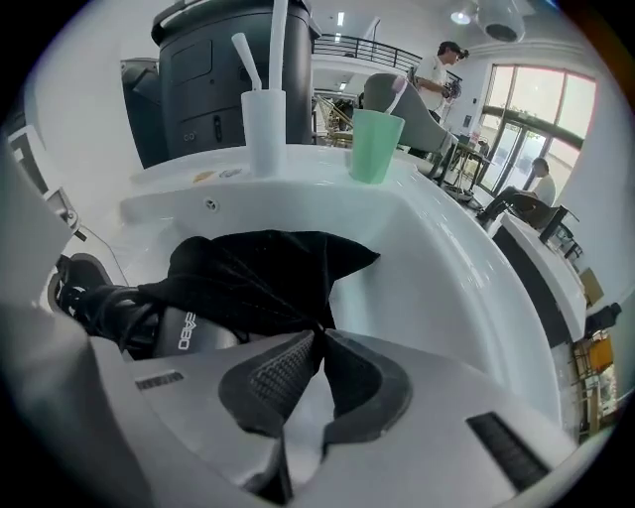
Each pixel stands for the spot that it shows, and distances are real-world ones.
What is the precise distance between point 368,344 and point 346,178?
20.8 cm

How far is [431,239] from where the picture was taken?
5.11 inches

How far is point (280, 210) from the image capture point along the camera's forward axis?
209 mm

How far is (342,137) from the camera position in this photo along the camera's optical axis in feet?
2.951

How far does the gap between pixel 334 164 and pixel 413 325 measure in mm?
254

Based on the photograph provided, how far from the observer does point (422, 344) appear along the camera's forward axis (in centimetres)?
10.7

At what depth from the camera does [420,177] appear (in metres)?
0.212

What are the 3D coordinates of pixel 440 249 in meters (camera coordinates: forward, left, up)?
(0.119, -0.112, 0.004)

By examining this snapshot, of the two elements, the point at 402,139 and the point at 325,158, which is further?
the point at 402,139

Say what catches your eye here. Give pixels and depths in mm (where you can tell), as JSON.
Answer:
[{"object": "white sink basin", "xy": [446, 269], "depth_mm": 107}, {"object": "dark grey machine", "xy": [213, 90]}, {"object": "white cup", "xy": [265, 132], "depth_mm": 148}, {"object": "green cup", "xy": [376, 146], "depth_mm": 155}, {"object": "toothbrush", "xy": [245, 51]}, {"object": "black cloth bag", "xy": [263, 269]}]

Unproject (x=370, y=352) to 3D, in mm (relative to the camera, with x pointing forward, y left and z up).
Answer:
(70, -27, -53)

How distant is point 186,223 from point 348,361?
319 millimetres

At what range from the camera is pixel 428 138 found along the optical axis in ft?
1.429

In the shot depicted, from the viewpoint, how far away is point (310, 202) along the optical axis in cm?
20.1

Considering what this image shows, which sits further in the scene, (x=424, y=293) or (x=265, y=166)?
(x=265, y=166)

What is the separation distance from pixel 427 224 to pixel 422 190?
0.280 ft

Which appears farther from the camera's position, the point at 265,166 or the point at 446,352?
the point at 265,166

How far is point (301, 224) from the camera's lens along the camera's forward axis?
22.2cm
